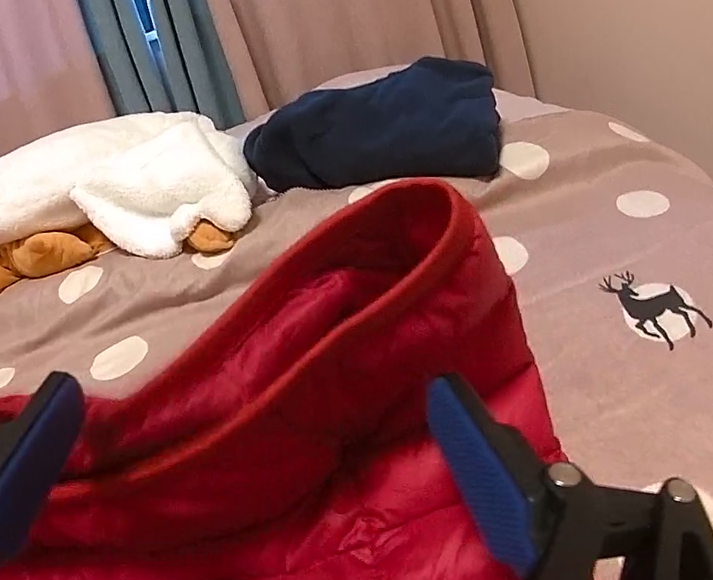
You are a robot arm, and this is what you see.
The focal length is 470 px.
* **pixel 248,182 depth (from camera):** 56 centimetres
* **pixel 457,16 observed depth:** 120 centimetres
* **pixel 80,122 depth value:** 113 centimetres
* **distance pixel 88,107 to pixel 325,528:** 137 centimetres
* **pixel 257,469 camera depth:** 13 centimetres
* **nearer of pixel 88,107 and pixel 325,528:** pixel 325,528
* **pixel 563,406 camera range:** 28 centimetres
